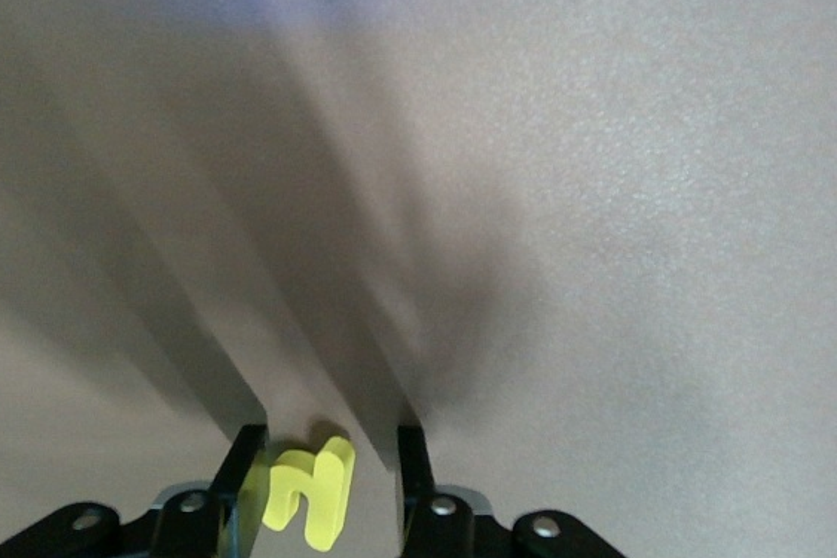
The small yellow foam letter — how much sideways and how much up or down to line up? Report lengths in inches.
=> left by 0.3 inches / up by 0.2 inches
